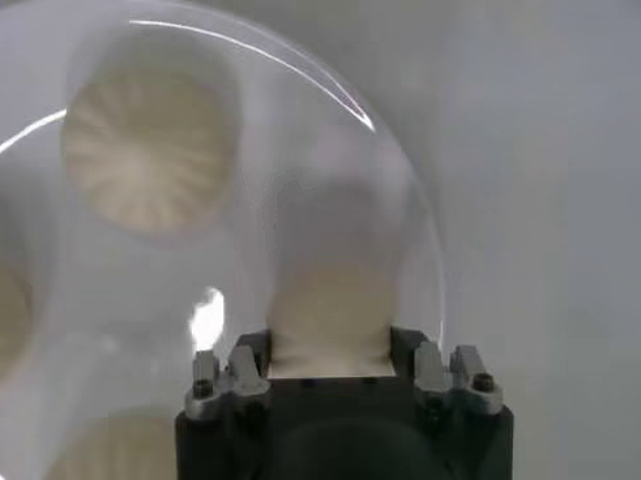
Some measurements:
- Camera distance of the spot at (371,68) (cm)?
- Depth: 26.2cm.
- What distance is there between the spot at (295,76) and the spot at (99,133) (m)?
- Approximately 0.101m.
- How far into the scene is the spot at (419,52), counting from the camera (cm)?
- Its depth is about 26.9cm.
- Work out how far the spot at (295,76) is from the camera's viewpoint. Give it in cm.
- 22.9cm from the camera.
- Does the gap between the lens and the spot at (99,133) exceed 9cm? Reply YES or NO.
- YES.
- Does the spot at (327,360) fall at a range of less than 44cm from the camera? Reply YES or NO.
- YES.
